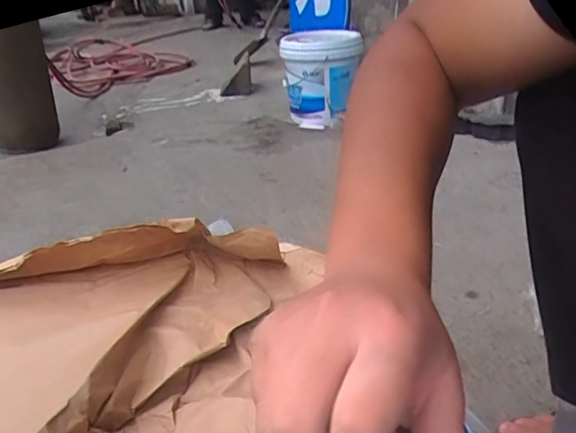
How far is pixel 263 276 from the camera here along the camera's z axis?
0.841 meters

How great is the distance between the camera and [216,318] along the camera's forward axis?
742 mm

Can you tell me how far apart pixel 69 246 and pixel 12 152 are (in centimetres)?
96.1

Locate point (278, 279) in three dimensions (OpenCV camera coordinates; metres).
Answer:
(-0.015, 0.102, 0.831)

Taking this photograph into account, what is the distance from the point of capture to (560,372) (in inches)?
17.32

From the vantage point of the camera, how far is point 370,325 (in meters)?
0.209

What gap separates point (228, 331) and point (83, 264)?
1.113 feet

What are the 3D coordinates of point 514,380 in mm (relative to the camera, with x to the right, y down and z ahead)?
(299, 217, 680)

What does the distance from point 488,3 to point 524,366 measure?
53.3 cm

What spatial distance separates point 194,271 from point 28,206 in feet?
1.776

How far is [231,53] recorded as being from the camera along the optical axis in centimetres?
225.1

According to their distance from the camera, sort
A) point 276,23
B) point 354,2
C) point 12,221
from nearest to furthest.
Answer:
point 12,221
point 354,2
point 276,23

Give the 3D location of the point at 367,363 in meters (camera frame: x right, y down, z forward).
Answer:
(0.030, 0.055, 0.194)

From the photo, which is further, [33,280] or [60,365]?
[33,280]

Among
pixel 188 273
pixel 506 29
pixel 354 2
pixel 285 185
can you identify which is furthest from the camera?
pixel 354 2

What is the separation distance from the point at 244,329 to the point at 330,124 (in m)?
0.985

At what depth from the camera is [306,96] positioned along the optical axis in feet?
5.015

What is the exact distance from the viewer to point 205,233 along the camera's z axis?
2.541ft

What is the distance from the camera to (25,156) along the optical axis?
5.035 feet

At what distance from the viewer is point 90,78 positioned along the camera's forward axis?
2.242 m

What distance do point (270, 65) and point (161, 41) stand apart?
0.434 m
